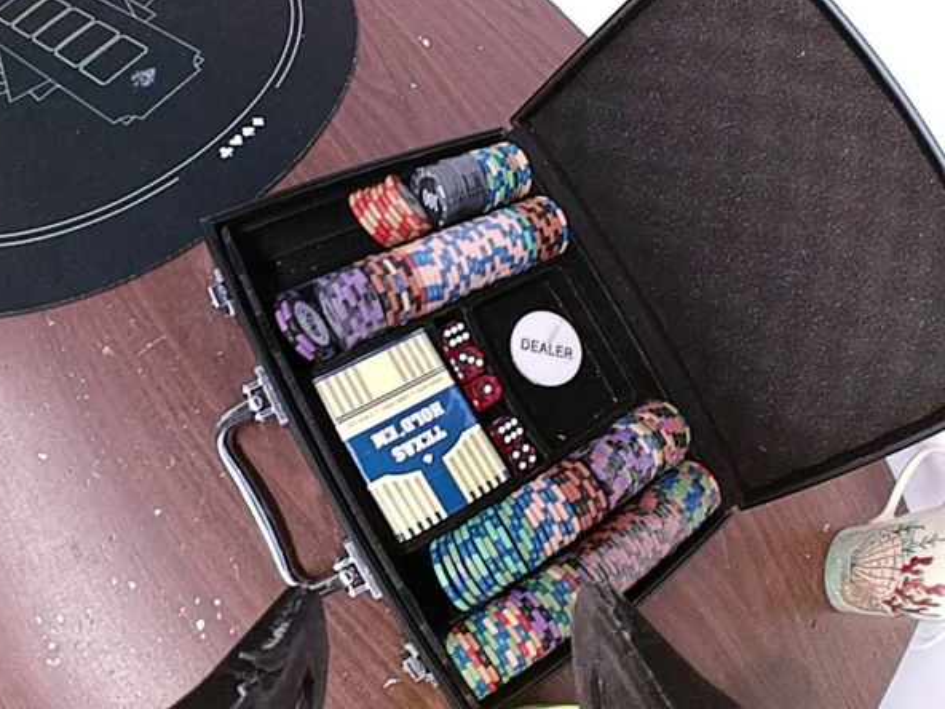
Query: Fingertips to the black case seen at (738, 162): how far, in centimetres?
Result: 27.1
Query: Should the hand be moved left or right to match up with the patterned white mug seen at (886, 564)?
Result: right
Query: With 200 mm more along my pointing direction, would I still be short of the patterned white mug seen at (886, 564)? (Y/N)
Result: N
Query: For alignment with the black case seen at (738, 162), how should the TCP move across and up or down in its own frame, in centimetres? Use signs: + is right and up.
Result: 16.0, 6.5
